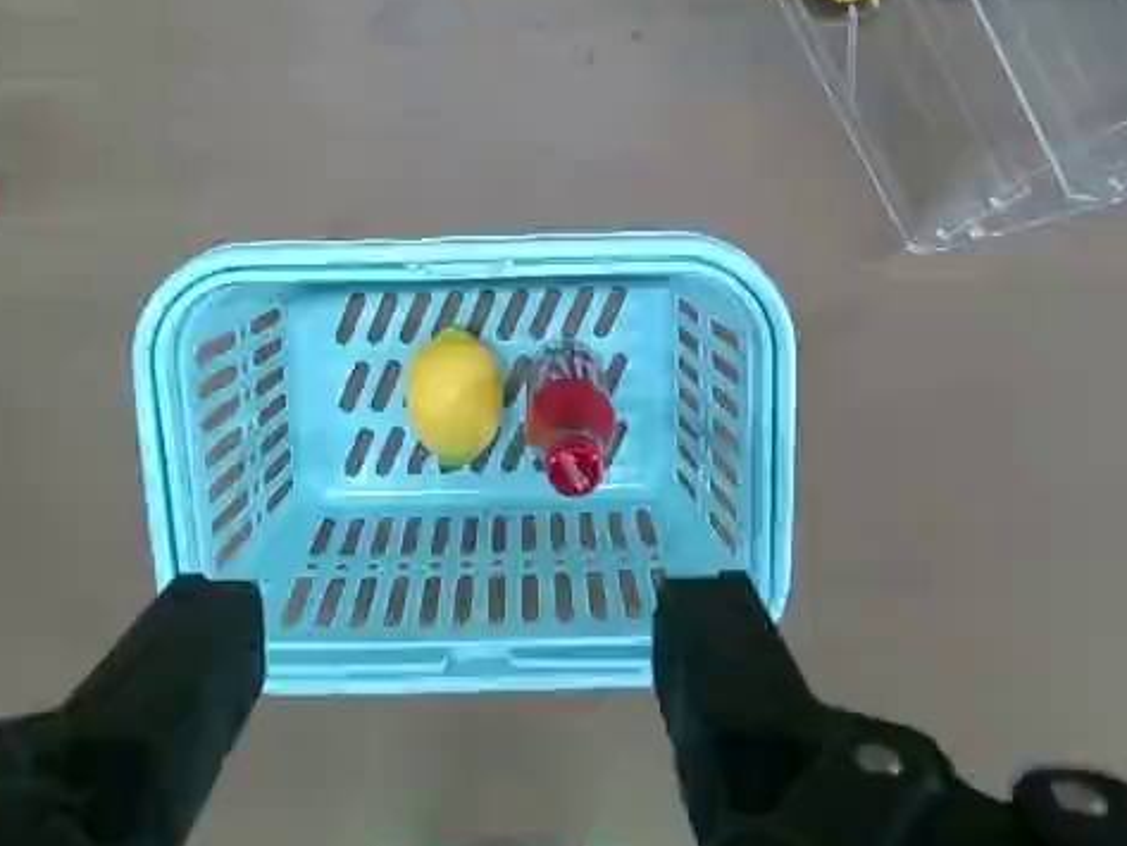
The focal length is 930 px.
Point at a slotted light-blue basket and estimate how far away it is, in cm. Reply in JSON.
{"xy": [465, 663], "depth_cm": 48.2}
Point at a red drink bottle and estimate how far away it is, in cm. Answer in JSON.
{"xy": [570, 418], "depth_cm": 48.7}
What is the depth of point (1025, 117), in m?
0.601
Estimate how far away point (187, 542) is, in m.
0.470
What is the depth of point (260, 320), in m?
0.566
